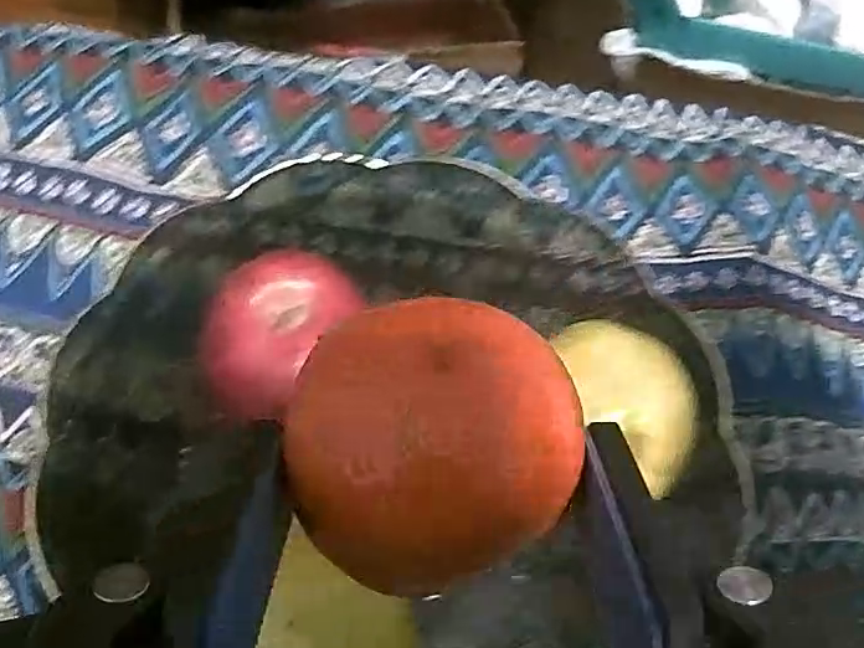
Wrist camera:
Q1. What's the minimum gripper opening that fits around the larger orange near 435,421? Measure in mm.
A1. 44 millimeters.

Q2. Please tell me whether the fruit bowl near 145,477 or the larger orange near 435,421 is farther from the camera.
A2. The fruit bowl.

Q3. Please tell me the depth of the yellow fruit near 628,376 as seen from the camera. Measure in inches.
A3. 9.2 inches.

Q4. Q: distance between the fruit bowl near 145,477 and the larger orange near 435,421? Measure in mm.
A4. 194 millimeters.

